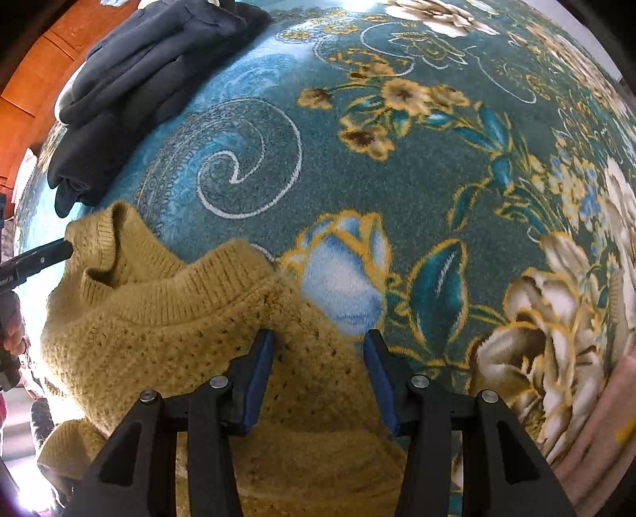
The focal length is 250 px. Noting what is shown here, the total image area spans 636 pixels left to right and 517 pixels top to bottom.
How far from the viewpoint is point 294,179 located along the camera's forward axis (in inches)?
5.61

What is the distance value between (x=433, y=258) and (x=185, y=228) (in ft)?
0.532

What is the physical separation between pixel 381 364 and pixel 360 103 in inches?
6.55

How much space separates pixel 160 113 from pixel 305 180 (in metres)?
0.181

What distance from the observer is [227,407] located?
6.7cm

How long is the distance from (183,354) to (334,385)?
0.083m

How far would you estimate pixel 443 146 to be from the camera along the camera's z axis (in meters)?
0.128

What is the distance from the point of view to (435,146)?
0.129 meters

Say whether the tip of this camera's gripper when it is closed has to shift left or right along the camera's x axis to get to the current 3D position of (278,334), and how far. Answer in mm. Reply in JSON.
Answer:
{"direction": "left", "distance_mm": 21}

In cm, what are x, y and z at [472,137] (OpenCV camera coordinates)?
(10.7, -9.5, 12.5)

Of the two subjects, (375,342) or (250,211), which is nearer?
(375,342)

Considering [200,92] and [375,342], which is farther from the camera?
[200,92]

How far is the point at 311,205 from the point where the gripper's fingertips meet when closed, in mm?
78

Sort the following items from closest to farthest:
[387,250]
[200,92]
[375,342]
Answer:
1. [375,342]
2. [387,250]
3. [200,92]

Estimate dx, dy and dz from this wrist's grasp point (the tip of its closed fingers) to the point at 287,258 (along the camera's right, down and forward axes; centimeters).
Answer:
(-1.8, -4.6, 0.8)

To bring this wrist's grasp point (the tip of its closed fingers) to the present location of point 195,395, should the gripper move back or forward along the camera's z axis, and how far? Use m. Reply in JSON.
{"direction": "back", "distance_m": 0.064}

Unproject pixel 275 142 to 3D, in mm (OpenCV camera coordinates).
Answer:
(-29, -91, 149)

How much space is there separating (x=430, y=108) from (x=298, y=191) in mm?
116

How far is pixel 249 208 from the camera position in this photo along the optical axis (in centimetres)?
14.6

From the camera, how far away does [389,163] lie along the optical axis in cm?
13.3

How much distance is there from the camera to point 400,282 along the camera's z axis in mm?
125

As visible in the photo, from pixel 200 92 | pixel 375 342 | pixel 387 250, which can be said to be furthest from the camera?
pixel 200 92

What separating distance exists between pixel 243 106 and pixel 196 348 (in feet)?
0.605

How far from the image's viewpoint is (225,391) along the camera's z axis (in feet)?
0.230

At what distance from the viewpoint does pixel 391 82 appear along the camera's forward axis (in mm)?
139

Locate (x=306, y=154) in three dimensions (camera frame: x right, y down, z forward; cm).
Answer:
(-0.8, -7.7, 14.3)

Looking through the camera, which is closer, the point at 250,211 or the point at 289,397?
the point at 289,397
